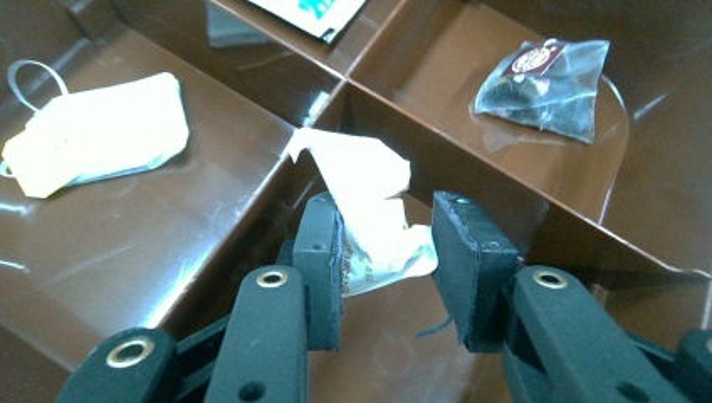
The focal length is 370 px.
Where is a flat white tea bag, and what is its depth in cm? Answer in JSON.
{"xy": [101, 133], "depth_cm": 14.2}
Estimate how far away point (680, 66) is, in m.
0.158
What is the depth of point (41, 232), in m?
0.134
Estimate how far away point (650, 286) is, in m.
0.119
